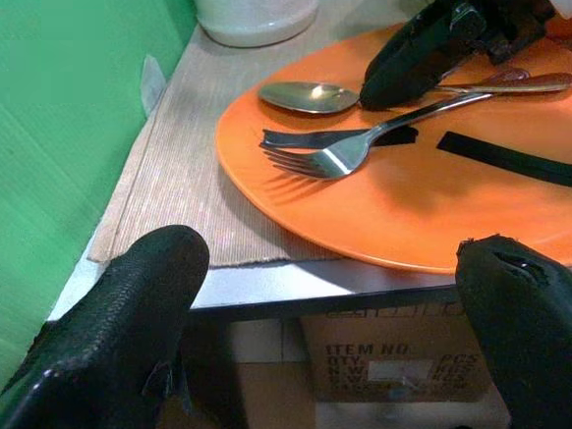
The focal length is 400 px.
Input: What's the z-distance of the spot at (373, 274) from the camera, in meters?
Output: From the lens, the spot at (373, 274) is about 0.183 m away.
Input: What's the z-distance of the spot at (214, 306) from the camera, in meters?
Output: From the lens, the spot at (214, 306) is about 0.190 m away.
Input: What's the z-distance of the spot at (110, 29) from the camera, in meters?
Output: From the lens, the spot at (110, 29) is about 0.250 m away.
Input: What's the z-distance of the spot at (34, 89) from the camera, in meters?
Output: From the lens, the spot at (34, 89) is about 0.192 m away.
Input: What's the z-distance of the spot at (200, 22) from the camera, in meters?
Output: From the lens, the spot at (200, 22) is about 0.354 m away.
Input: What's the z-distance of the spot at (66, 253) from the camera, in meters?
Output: From the lens, the spot at (66, 253) is about 0.207 m away.
